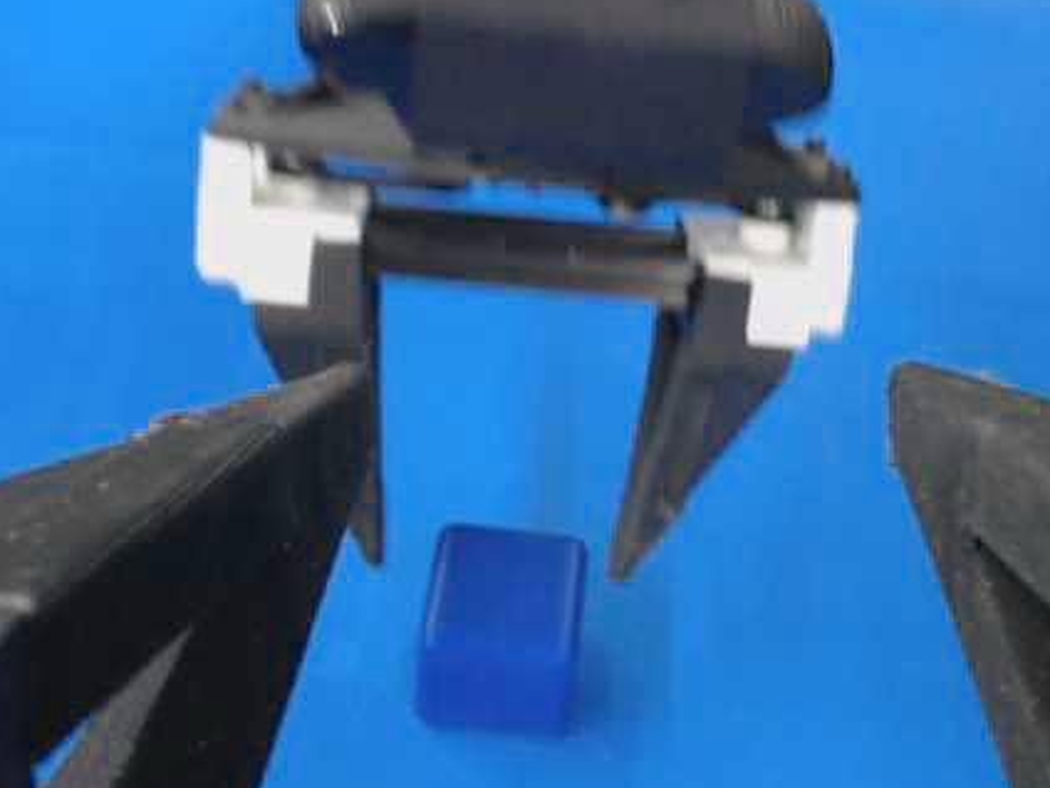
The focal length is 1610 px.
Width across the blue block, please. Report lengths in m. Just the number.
0.038
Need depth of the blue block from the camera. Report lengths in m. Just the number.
0.399
